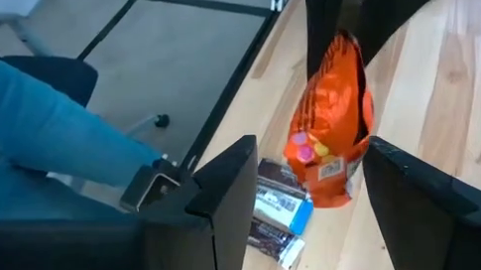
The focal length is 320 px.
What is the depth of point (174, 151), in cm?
141.1
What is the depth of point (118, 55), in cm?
189.2
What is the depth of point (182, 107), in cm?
154.1
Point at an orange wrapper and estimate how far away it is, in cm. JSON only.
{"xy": [332, 120], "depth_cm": 10.2}
